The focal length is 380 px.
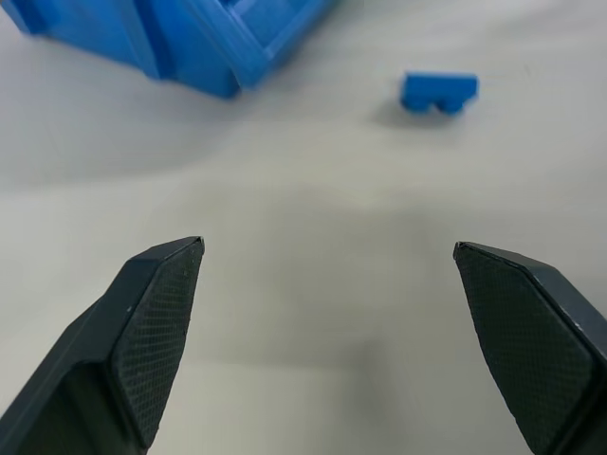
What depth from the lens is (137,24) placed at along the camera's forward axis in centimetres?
15.5

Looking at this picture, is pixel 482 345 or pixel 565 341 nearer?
pixel 565 341

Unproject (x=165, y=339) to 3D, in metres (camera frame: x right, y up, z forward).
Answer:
(-0.027, -0.022, 0.073)

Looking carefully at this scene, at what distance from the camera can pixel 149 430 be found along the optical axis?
0.07 m

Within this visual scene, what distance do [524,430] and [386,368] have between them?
0.04 m

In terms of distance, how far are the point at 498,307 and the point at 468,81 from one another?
0.386 feet

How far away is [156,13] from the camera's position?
0.507ft

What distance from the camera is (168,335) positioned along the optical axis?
0.244ft

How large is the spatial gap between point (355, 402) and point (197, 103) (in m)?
0.16

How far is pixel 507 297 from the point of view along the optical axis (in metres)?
0.08

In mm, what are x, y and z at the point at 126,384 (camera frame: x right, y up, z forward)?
(-28, -25, 59)

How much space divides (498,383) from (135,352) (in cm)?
7.2

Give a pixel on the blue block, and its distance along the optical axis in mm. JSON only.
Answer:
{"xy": [439, 92], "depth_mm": 161}

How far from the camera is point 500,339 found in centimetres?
7.8

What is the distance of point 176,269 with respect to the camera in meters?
0.08

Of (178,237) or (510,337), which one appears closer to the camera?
(510,337)

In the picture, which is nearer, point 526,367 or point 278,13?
point 526,367

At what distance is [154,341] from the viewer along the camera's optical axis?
6.8cm
